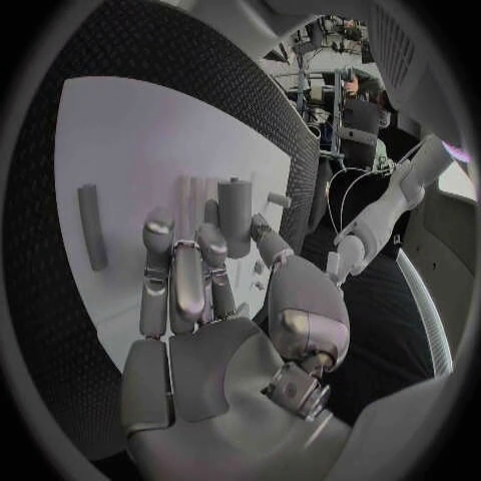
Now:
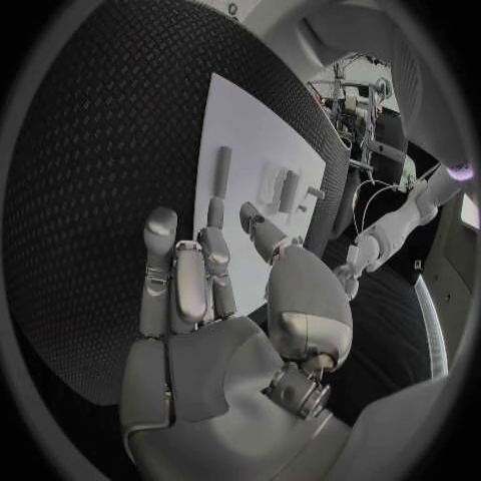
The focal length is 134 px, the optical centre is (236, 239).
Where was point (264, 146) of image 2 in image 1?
[175, 155]
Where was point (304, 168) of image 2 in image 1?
[261, 171]
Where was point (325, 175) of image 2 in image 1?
[292, 172]
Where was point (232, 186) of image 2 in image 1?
[128, 237]
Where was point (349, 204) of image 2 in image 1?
[322, 195]
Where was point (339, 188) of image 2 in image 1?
[310, 184]
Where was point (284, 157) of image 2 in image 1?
[220, 162]
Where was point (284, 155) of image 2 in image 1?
[219, 159]
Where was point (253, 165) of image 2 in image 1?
[158, 192]
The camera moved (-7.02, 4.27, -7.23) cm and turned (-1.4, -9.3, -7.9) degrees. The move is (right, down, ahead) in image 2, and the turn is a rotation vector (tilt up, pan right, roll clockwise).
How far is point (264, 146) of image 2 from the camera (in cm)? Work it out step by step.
In image 1: (175, 155)
Lens distortion: too large to triangulate
Depth by eye ≈ 18.3 cm
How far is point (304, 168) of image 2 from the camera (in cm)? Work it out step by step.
In image 1: (261, 171)
Lens distortion: too large to triangulate
Depth by eye ≈ 26.5 cm
